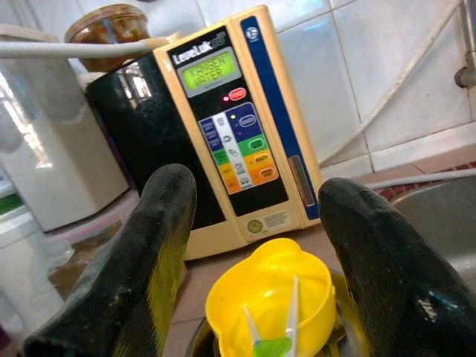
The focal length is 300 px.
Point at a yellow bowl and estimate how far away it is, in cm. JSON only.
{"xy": [258, 282], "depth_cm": 29.4}
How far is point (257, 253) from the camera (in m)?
0.305
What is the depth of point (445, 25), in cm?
44.4
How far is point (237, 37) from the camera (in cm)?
33.1
